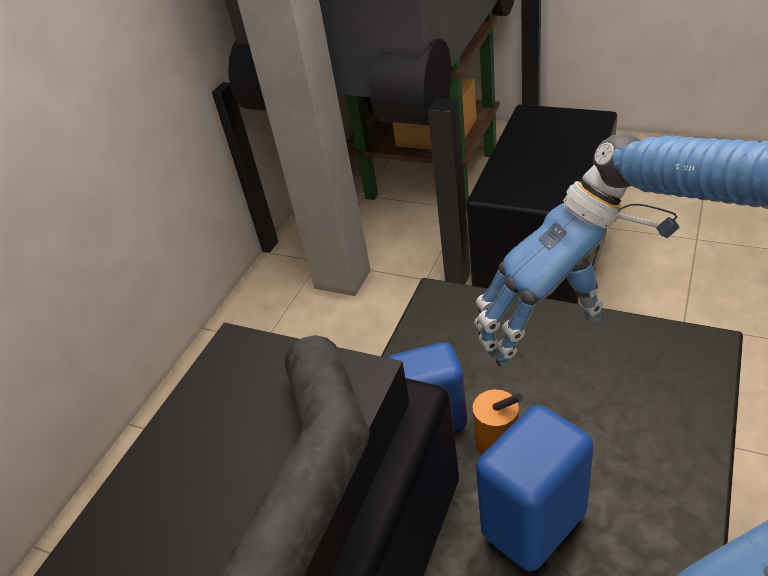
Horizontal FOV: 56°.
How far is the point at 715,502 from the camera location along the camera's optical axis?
163.8 cm

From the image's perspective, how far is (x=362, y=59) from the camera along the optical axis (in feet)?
10.036

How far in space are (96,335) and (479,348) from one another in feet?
5.372

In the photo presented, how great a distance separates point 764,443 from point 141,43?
282.7 centimetres

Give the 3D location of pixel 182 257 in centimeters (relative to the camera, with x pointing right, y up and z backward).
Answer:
(-92.2, 14.0, -330.9)

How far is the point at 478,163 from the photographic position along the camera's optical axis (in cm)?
429.1

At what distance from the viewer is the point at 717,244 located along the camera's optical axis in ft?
11.496

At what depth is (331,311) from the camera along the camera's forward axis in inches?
138.43

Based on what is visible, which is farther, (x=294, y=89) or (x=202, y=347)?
(x=202, y=347)

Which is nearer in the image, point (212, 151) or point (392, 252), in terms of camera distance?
point (212, 151)

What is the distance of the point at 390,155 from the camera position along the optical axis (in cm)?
387.7

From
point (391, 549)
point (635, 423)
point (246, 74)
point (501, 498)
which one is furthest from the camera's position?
point (246, 74)

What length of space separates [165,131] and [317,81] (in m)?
0.706

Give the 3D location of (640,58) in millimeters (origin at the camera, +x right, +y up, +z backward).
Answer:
(1426, 1276, -4022)

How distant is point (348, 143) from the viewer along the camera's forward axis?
465.7 centimetres

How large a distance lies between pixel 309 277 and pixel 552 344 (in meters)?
1.898

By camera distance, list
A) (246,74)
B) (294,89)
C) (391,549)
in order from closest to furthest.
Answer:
(391,549) < (294,89) < (246,74)

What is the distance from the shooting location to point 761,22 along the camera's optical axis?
3668mm

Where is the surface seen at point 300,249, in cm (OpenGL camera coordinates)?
(-45.1, 20.8, -390.8)

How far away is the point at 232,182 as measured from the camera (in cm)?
357.4

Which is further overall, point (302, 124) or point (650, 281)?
point (650, 281)

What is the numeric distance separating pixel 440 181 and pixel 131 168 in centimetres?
128.3

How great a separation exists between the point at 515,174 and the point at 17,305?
6.334 ft
